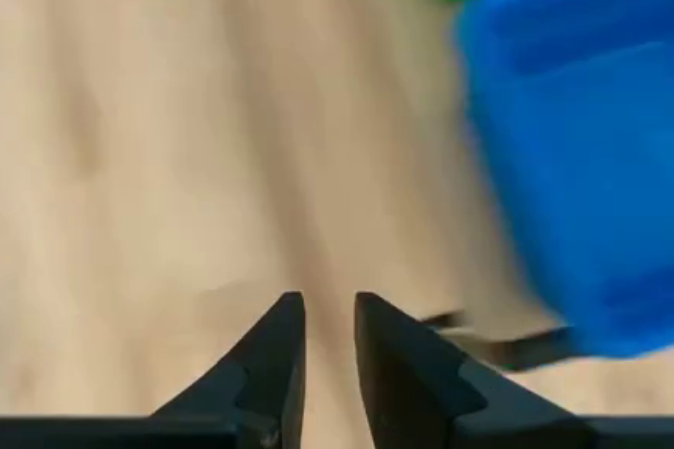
How far must the end effector travel sideways and vertically to aim directly at the blue basket near (626, 48)? Shift it 13.1 cm right and 5.2 cm up.
What's the forward offset of the blue basket near (626, 48) from the fingertips along the tool axis? Estimated 12.6 cm.
